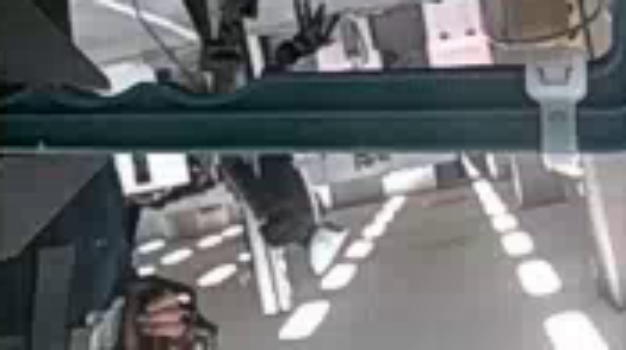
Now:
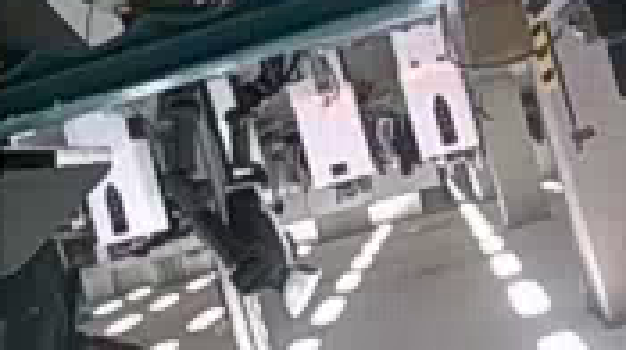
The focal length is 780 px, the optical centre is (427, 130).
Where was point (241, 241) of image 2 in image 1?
[272, 195]
